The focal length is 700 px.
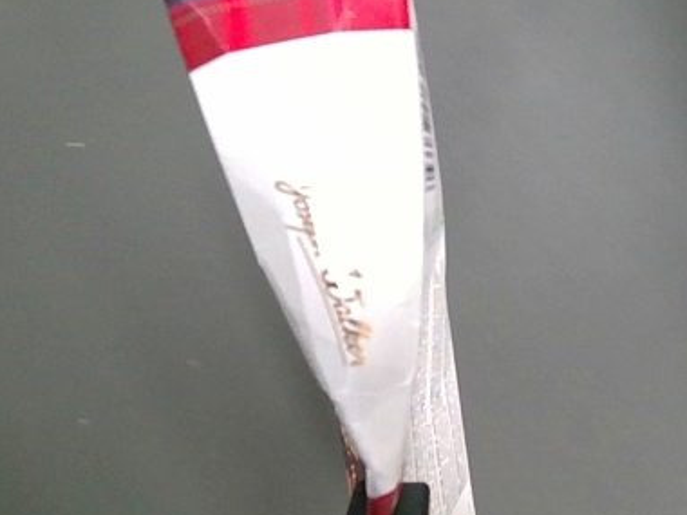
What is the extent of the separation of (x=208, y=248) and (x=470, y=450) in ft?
0.940

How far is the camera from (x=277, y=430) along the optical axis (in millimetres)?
622

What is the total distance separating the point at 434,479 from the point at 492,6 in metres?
0.503

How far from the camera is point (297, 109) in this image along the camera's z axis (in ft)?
0.420

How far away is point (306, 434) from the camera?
0.618m

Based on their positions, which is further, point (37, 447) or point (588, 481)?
point (37, 447)

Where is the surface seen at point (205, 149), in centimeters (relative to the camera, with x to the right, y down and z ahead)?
(-11.4, -9.1, 61.7)

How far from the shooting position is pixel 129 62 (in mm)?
622

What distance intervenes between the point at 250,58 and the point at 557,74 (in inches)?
19.64

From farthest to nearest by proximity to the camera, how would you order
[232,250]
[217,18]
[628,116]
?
[232,250] → [628,116] → [217,18]

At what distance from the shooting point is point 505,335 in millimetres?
589

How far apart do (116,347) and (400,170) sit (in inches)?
21.93

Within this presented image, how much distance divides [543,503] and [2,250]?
51.9 cm

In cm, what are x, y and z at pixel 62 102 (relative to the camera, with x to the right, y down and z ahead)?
(-23.4, -13.0, 63.2)

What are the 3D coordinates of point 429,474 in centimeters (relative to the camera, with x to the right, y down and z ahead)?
(1.9, 4.9, 15.5)

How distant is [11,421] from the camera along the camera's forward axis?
2.152ft

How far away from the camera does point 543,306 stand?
22.95 inches

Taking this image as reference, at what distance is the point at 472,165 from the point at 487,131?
0.031 m

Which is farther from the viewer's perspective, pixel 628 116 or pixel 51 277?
pixel 51 277

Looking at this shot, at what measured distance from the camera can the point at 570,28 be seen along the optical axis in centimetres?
56.9

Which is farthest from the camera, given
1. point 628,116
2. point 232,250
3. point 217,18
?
point 232,250

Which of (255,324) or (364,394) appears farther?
(255,324)

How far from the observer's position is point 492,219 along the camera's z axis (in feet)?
1.922
